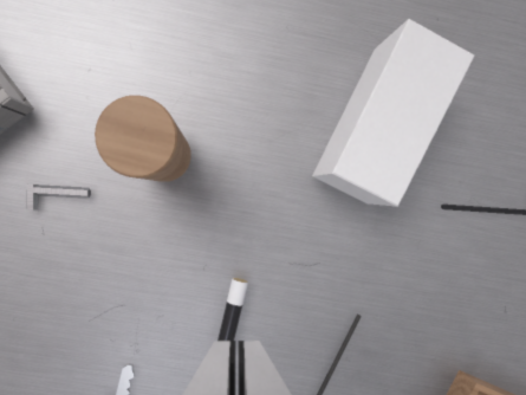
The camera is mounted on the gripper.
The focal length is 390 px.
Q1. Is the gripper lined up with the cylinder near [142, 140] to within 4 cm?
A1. No.

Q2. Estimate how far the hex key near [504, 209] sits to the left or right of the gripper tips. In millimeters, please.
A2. Right 174 mm.

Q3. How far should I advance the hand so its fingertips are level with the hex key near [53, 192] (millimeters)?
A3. 111 mm.

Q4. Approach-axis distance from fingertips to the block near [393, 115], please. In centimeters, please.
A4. 8.0 cm.

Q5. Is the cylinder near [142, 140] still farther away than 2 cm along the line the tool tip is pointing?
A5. Yes.

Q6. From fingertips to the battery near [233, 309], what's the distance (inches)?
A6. 4.5 in.

